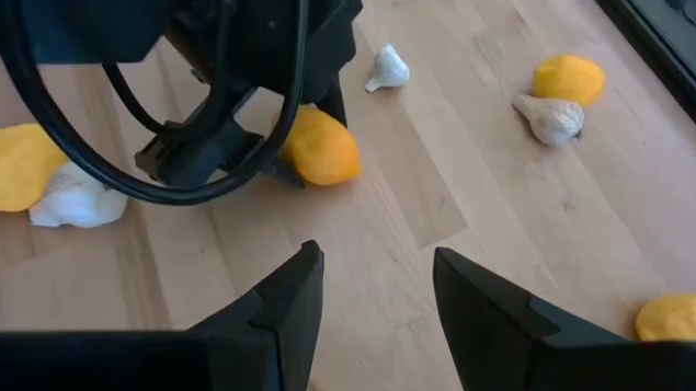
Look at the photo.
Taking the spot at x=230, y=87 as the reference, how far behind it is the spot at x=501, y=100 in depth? 160 mm.
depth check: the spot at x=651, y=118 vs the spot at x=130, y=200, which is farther The spot at x=651, y=118.
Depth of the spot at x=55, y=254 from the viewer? 245 mm.
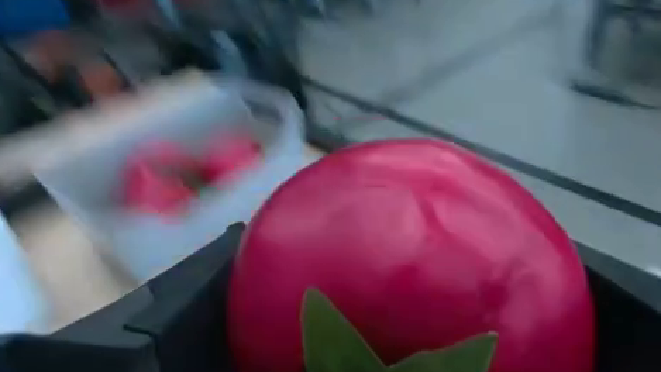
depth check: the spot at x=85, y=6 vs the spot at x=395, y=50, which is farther The spot at x=85, y=6.
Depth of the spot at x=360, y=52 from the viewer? 2945 mm.
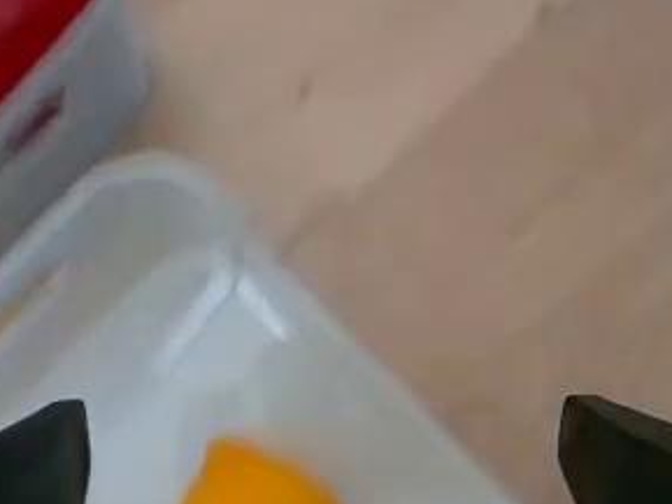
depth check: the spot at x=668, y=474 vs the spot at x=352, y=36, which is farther The spot at x=352, y=36.
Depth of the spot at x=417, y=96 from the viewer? 265 mm.
